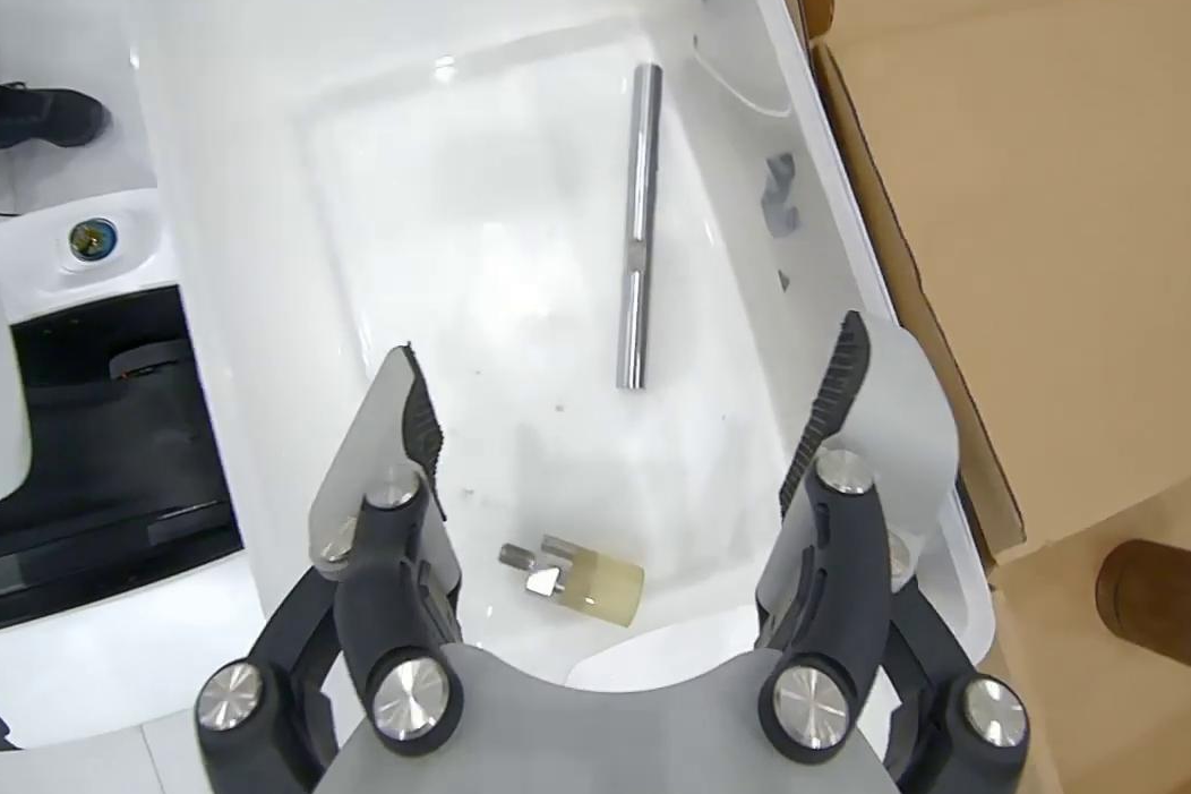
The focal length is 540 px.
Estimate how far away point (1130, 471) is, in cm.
19.2
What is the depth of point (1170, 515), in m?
0.255
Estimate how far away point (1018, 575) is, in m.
0.248
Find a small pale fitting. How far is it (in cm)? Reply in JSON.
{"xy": [572, 578], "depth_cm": 21.6}
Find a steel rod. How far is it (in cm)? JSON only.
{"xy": [637, 224], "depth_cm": 24.6}
